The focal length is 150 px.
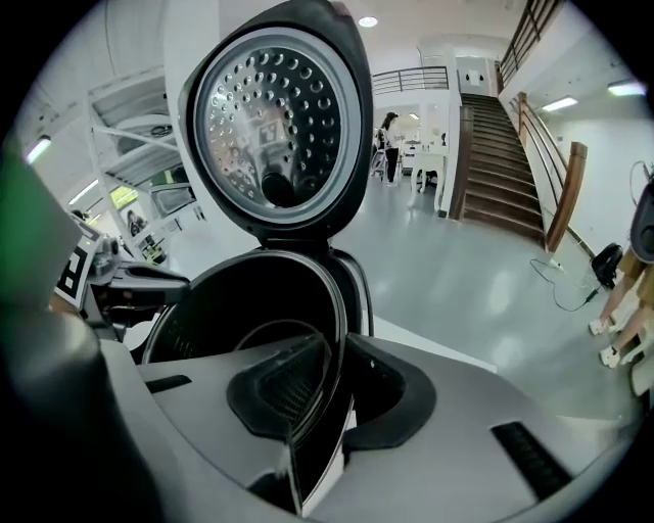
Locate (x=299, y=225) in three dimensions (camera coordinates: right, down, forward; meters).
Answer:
(-0.045, -0.046, 0.195)

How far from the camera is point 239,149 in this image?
151 mm

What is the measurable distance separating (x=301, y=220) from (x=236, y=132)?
0.140 metres

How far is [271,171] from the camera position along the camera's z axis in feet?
0.540

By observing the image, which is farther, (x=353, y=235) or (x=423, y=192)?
(x=423, y=192)

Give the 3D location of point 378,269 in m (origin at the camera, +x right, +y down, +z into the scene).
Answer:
(0.385, 0.075, 1.309)

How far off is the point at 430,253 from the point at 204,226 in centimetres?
267.0

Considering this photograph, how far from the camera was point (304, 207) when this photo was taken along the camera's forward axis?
0.603 ft

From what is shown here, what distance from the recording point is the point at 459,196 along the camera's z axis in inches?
55.23

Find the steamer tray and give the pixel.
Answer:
(176,337)

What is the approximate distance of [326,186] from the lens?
6.13 inches

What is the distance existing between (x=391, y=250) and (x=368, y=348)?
148.6 centimetres

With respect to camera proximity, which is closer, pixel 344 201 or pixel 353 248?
pixel 344 201

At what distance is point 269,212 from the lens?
0.677ft

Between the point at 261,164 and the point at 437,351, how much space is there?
1.341 feet

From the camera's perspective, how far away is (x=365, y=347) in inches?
3.12

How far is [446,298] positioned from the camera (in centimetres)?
93.6

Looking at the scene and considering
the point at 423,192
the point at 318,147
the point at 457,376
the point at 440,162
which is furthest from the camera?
the point at 423,192
